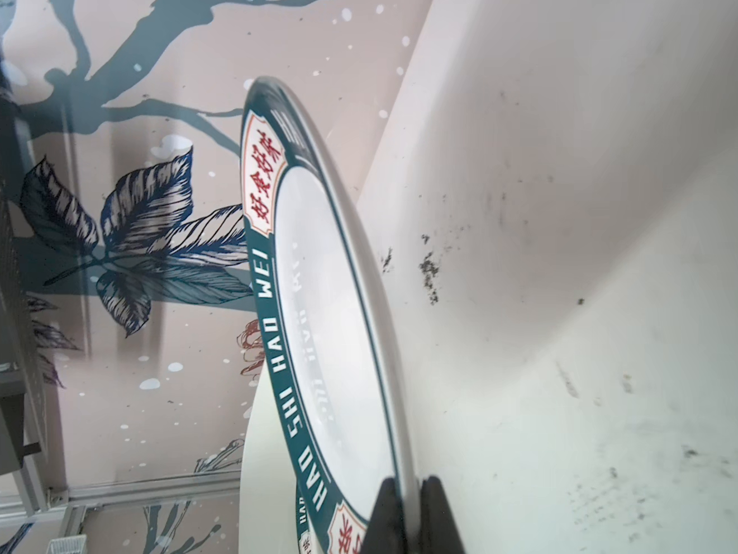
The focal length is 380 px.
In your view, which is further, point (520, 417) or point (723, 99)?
point (520, 417)

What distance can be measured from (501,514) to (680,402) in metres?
0.130

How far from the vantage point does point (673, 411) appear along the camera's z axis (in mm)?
145

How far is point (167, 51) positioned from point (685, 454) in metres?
0.508

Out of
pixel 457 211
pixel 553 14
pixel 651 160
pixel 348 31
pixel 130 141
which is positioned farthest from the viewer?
pixel 130 141

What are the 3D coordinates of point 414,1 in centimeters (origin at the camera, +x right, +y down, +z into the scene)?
(5.1, -27.6, 40.3)

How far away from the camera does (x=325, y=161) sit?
0.301 ft

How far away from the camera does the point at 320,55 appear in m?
0.426

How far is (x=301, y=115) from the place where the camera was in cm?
10.8

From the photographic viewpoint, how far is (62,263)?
1.786 feet

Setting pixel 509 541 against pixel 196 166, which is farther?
pixel 196 166

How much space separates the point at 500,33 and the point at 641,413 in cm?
26.6

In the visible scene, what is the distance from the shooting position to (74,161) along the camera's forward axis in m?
0.463

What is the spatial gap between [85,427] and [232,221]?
0.527 metres

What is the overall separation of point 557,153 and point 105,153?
480 mm

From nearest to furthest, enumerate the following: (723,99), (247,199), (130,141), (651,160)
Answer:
(723,99)
(651,160)
(247,199)
(130,141)

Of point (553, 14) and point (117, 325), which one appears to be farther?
point (117, 325)

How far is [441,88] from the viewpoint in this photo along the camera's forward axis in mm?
355

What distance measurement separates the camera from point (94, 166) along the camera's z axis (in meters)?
0.471

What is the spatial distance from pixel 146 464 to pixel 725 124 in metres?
1.080

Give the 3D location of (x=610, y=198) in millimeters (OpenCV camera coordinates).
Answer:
(126, -38, 182)

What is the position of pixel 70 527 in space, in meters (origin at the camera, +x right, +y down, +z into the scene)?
(-0.594, 0.472, 0.827)

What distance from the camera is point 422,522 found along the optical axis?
7.7cm
